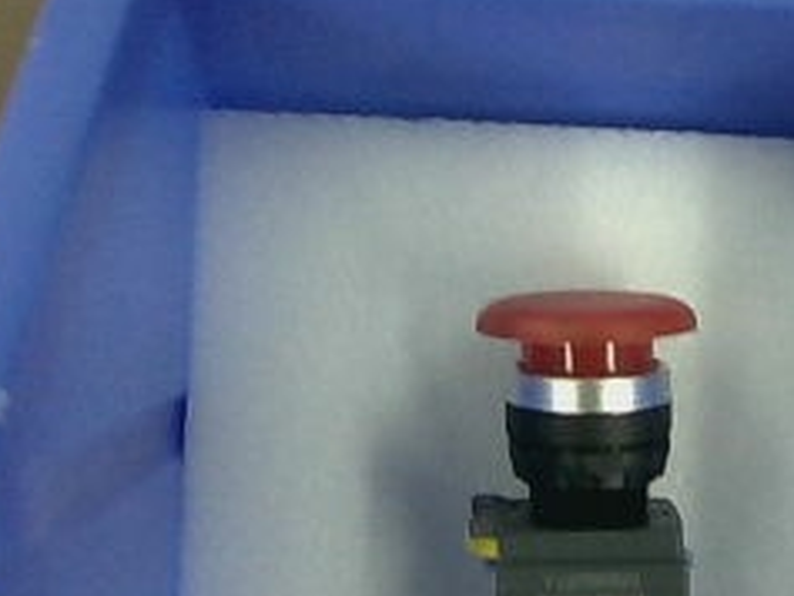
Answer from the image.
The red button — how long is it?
It's 33 mm long.
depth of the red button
Depth: 261 mm.
